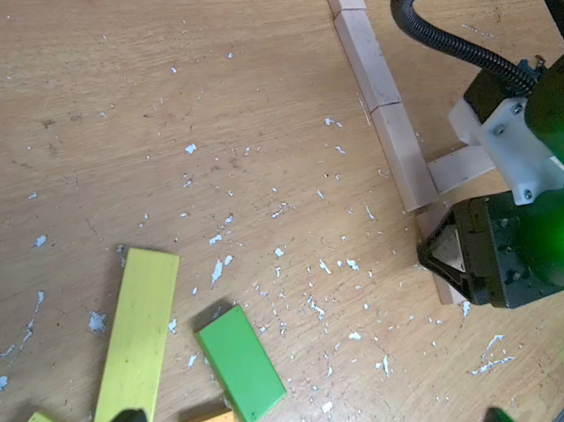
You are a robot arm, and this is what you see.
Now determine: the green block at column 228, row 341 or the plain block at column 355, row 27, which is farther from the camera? The plain block
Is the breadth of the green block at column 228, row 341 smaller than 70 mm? Yep
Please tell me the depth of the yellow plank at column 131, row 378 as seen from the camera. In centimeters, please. 21.3 cm
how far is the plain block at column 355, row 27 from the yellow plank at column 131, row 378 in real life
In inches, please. 12.3 in
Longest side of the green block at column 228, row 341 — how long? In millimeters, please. 59 mm
